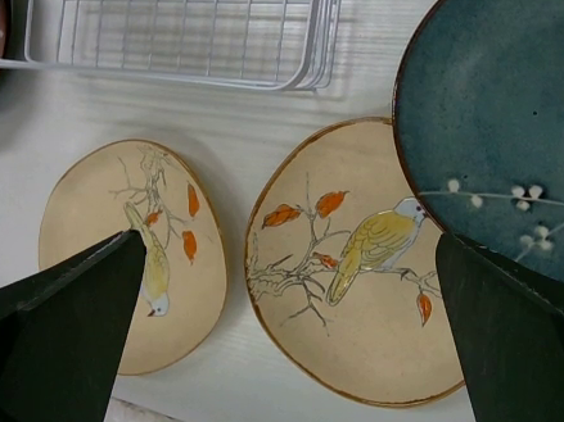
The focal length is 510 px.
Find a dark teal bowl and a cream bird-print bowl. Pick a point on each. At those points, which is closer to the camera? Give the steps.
Dark teal bowl: pixel (550, 86), depth ≈ 31.6 cm
Cream bird-print bowl: pixel (341, 240), depth ≈ 38.0 cm
Depths: 31.6 < 38.0
Answer: dark teal bowl
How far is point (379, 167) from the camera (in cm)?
36.8
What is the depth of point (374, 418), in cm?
37.8
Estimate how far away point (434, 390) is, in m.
0.34
